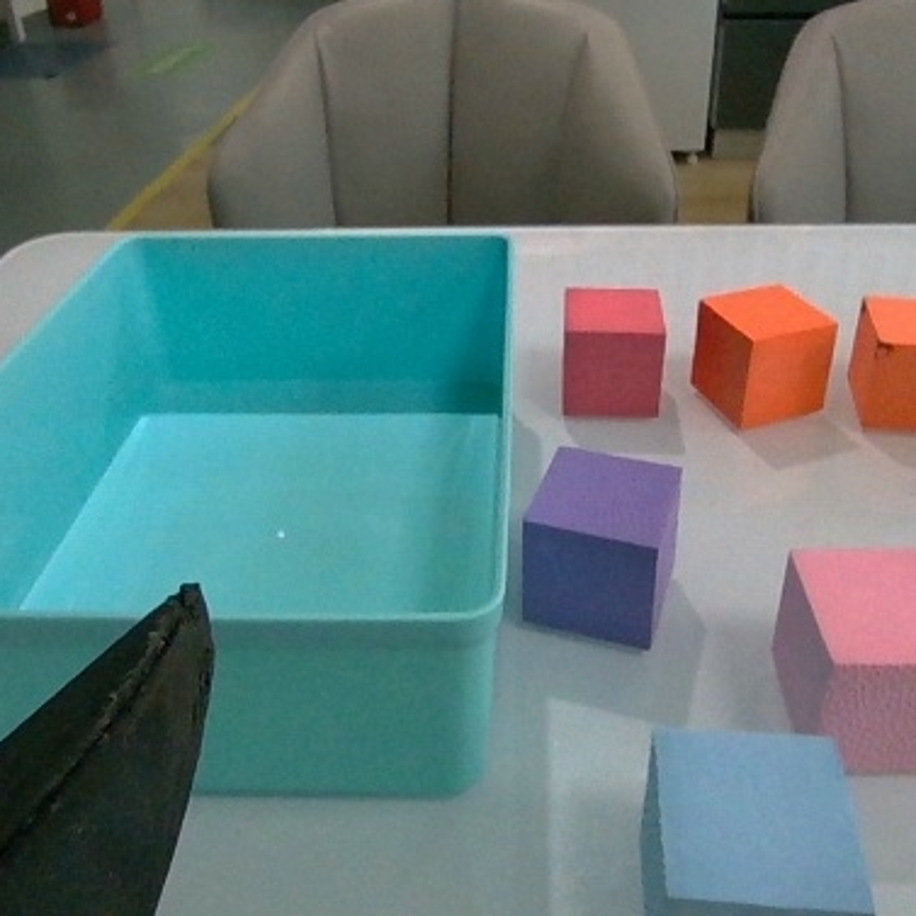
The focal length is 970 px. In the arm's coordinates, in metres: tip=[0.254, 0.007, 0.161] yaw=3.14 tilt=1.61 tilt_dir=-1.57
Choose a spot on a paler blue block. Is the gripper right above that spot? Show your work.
Paler blue block: pixel (754, 834)
Where the gripper would land: below the picture
Offset right in the picture ≈ 0.076 m
Offset up in the picture ≈ 0.108 m
Picture right, in the arm's axes = (cos(yaw), sin(yaw)) = (cos(3.14), sin(3.14)) = (-1.000, 0.002)
Picture up, in the arm's axes = (-sin(yaw), cos(yaw)) = (-0.002, -1.000)
Move = offset right * picture right + offset up * picture up = 0.076 * (-1.000, 0.002) + 0.108 * (-0.002, -1.000) = (-0.076, -0.108) m
Goal = tip + move = (0.254, 0.007) + (-0.076, -0.108) = (0.178, -0.101) m
Length of the move = sqrt((-0.076)^2 + (-0.108)^2) = 0.132 m
Lined up (within 0.02 m)? 0.132 >= 0.02, so no
